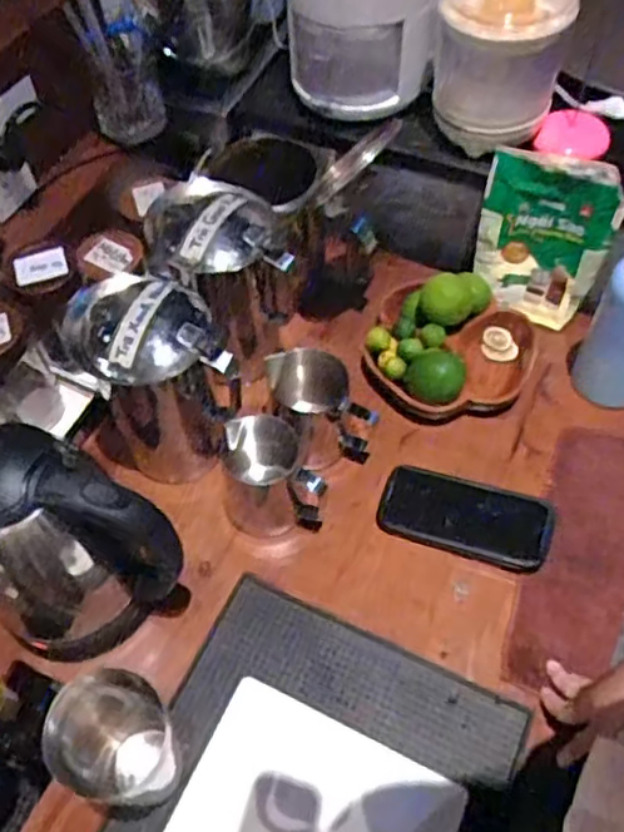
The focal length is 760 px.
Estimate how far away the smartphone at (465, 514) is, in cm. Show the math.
Edge pixels: (380, 498), (551, 542)
Actual span across the line of sight ≈ 17.9 cm
Apparent span = √((551 − 380)² + (542 − 498)²) = 177 px
Distance = focal length × actual span / apparent span = 760 × 17.9 / 177 = 76.9 cm
